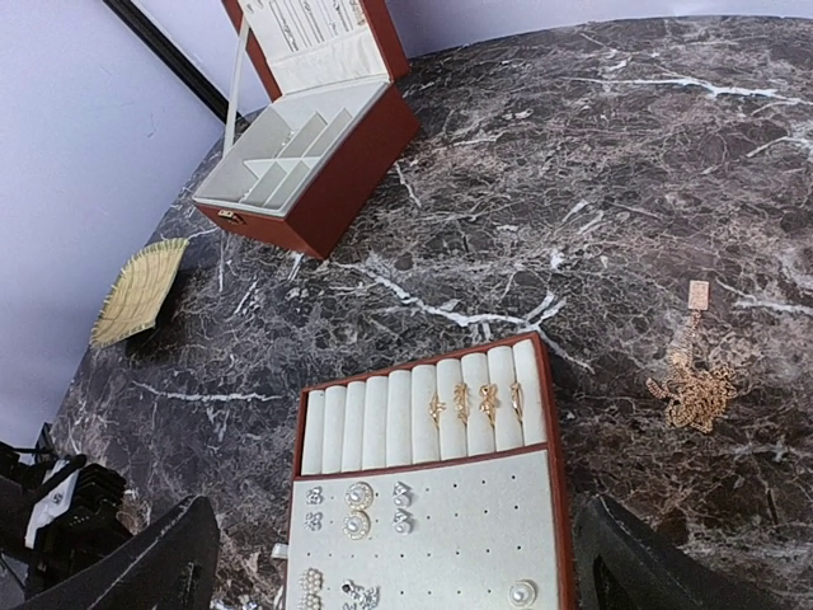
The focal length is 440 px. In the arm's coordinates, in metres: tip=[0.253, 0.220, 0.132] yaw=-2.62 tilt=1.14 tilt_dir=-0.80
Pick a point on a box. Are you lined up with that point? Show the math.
Box: pixel (473, 534)
Spot straight below the gripper: (509, 545)
Gap right in the picture ~ -0.017 m
Gap up in the picture ~ 0.007 m
Picture right, in the arm's axes = (cos(yaw), sin(yaw)) = (cos(-2.62), sin(-2.62)) = (-0.867, -0.498)
Picture up, in the arm's axes = (-sin(yaw), cos(yaw)) = (0.498, -0.867)
Move = gap right * picture right + gap up * picture up = -0.017 * (-0.867, -0.498) + 0.007 * (0.498, -0.867) = (0.018, 0.002) m
Goal = tip + move = (0.253, 0.220) + (0.018, 0.002) = (0.271, 0.222) m
Distance to move = sqrt(0.018**2 + 0.002**2) = 0.018 m
Lined up (within 0.02 m)? 0.018 < 0.02, so yes
